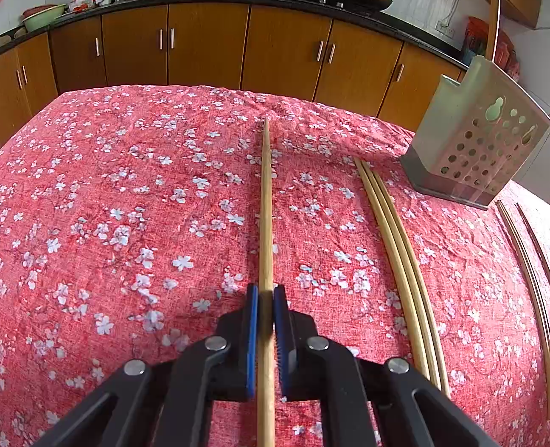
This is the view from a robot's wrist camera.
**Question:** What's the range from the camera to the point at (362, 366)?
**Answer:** About 2.6 inches.

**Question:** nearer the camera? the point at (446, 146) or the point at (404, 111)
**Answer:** The point at (446, 146).

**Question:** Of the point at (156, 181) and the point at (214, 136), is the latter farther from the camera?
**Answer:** Yes.

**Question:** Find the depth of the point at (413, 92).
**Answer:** About 45.3 inches.

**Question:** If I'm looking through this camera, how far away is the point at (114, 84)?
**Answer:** About 42.0 inches.

